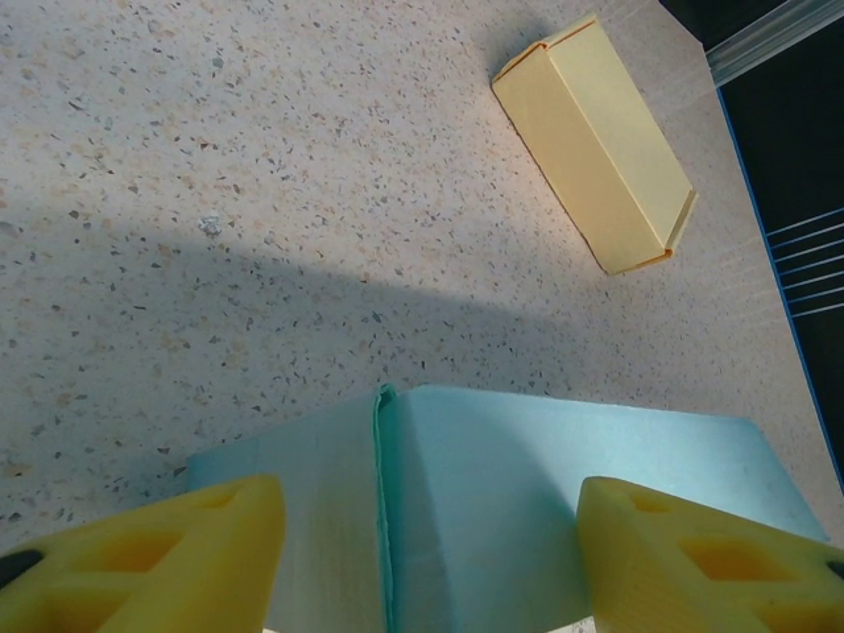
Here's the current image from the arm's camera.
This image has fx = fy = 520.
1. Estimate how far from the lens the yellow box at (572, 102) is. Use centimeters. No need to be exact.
30
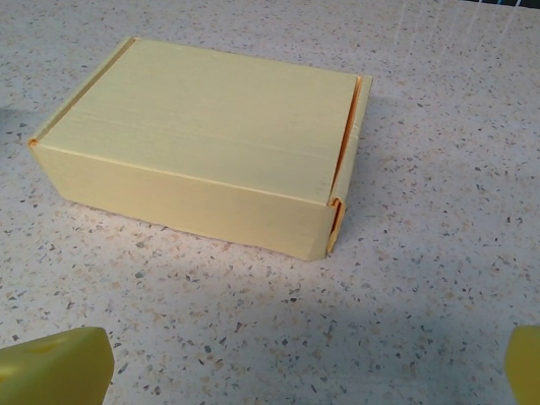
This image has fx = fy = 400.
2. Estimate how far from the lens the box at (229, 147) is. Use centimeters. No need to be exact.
19
